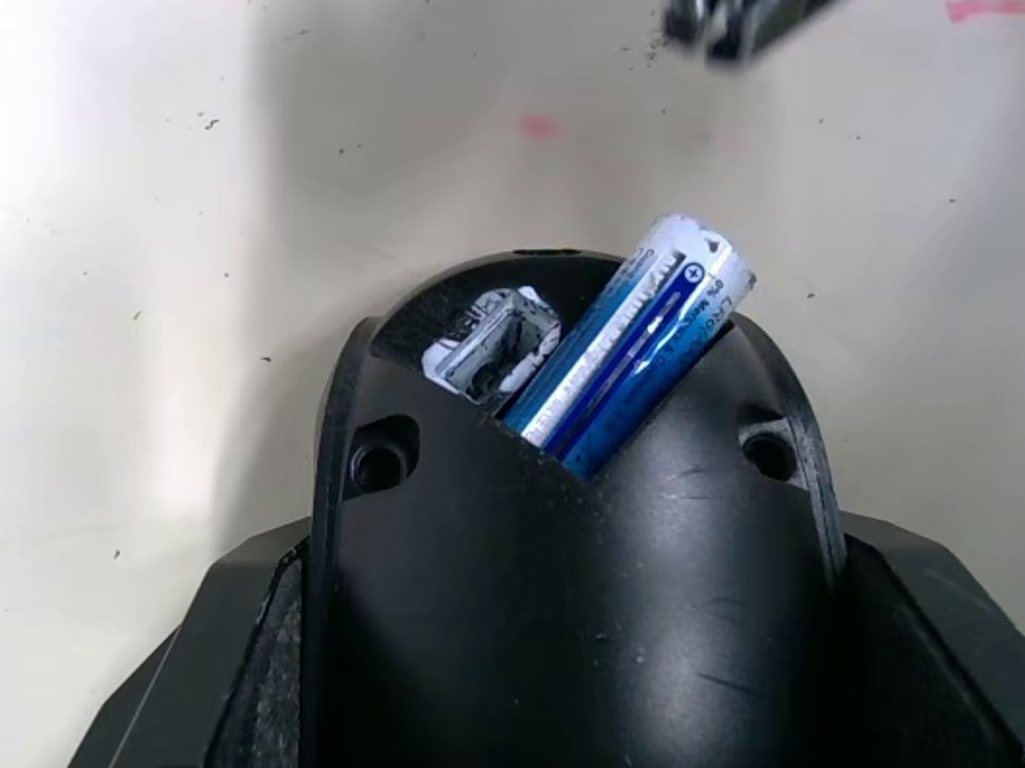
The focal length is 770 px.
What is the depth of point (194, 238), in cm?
12.0
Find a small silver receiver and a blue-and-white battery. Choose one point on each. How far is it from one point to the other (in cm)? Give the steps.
Small silver receiver: pixel (492, 343), depth ≈ 8.6 cm
Blue-and-white battery: pixel (633, 339), depth ≈ 8.1 cm
Offset across the image ≈ 1.5 cm
Depth offset = 8.6 - 8.1 = 0.5 cm
Total distance = √(offset across the image² + depth offset²) = √(1.5² + 0.5²) = 1.6 cm
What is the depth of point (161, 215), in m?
0.121
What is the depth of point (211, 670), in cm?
6.2
